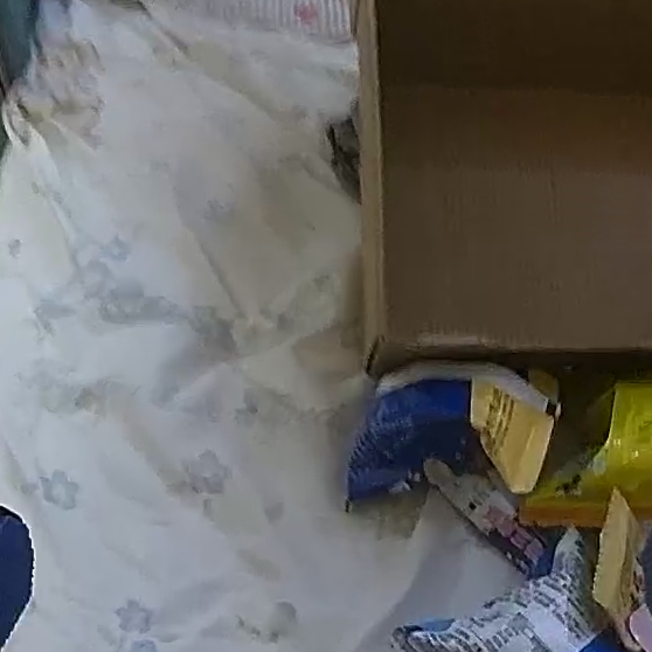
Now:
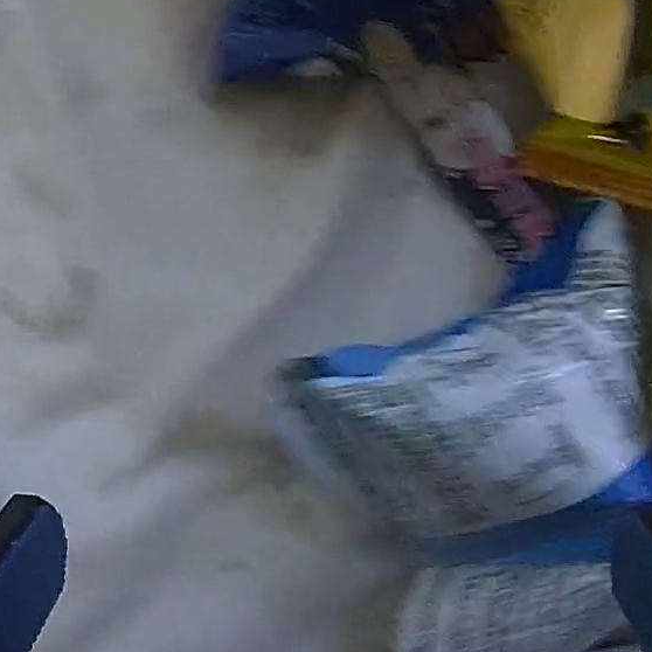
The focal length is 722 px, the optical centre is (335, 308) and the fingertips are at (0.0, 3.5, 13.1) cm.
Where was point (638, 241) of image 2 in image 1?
[588, 543]
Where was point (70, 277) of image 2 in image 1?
[278, 608]
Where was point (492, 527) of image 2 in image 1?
out of view
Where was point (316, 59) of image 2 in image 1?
[401, 482]
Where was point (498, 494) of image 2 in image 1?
out of view
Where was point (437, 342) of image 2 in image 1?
[478, 612]
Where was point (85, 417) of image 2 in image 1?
out of view
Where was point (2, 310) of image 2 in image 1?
[239, 627]
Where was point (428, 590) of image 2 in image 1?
out of view
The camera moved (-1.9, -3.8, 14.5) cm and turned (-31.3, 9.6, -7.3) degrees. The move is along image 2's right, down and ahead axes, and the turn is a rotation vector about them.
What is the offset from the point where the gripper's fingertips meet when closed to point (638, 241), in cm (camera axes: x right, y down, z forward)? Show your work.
In image 1: (588, 543)
Lens distortion: large, but it has little effect on this depth
With the camera's turn undone = (588, 543) rotated by (31.3, -9.6, 7.3) degrees = (446, 157)
Disparity in x = 446 − 638 = -192 px
Pixels from centre = 446 − 335 = 111 px
Depth = (focal length × move right − pixels from centre × move ahead) ÷ disparity = (722 × (-1.9) − 111 × 14.5) ÷ (-192) = (-1371.8 − 1609.5) ÷ (-192) = -2981.3 ÷ (-192) = 15.5 cm
Right of the camera ≈ 7.0 cm
Down from the camera ≈ -1.5 cm
From the fingertips = (right, down, depth) − fingertips = (7.0, -1.5, 15.5) − (0.0, 3.5, 13.1) = (7.0, -5.0, 2.4) cm
Between the fingers? no
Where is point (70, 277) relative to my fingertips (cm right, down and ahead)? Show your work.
In image 1: (278, 608)
Lens distortion: too large to triangulate
Depth ≈ 16.1 cm
Right of the camera ≈ -6.2 cm
Down from the camera ≈ -0.7 cm
From the fingertips = (right, down, depth) − fingertips = (-6.2, -0.7, 16.1) − (0.0, 3.5, 13.1) = (-6.2, -4.2, 3.0) cm
Between the fingers? no
